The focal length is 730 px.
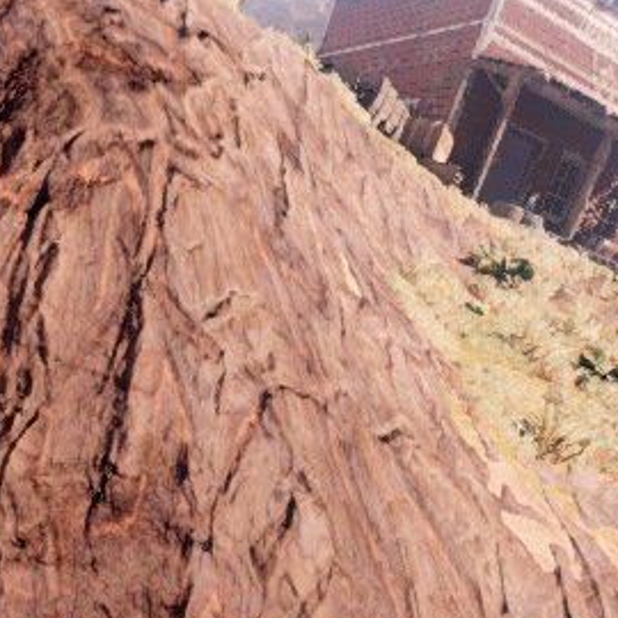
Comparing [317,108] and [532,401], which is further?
[317,108]

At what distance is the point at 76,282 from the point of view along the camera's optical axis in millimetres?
2764

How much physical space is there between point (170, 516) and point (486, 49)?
717 inches

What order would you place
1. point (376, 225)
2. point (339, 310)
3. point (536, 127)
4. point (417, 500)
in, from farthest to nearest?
point (536, 127), point (376, 225), point (339, 310), point (417, 500)

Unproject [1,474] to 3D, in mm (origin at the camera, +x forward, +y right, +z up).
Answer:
(2391, -1086, -579)

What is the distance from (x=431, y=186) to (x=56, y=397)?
959cm

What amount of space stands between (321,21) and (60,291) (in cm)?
6405

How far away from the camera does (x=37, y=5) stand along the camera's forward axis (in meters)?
3.48

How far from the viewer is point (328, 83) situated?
997 cm

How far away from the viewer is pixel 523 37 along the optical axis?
63.8ft

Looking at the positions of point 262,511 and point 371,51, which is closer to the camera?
point 262,511

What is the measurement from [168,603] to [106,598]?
0.76ft

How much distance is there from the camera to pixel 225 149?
3.97m

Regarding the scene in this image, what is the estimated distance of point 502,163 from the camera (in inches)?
1191

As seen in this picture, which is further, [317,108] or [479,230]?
[479,230]

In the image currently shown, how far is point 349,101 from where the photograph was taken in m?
10.0

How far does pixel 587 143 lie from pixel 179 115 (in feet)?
63.2

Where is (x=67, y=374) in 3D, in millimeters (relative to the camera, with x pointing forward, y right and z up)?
(2602, -898, -240)

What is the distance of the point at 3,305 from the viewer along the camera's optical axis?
8.55 feet

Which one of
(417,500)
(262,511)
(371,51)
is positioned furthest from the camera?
(371,51)

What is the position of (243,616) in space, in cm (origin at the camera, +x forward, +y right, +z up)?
(263, -25, -117)

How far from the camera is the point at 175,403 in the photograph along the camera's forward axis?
9.07 feet

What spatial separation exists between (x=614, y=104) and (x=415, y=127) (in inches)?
391
